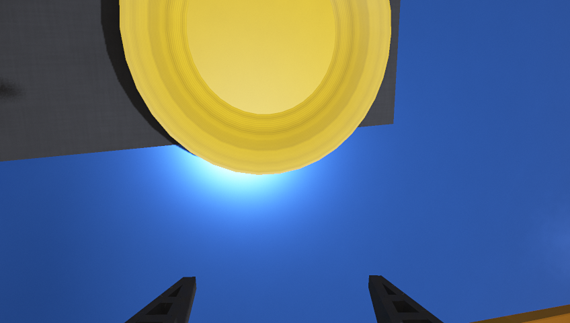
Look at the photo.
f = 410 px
Prompt: The plate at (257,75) within 10 cm of the fingers' ends?
Response: No

Prompt: The point at (128,92) within 30 cm of the fingers' ends?
Response: Yes

Prompt: The point at (220,111) within 40 cm of the fingers' ends?
Response: Yes

Prompt: The point at (413,59) within 100 cm of the fingers' ends?
Response: Yes

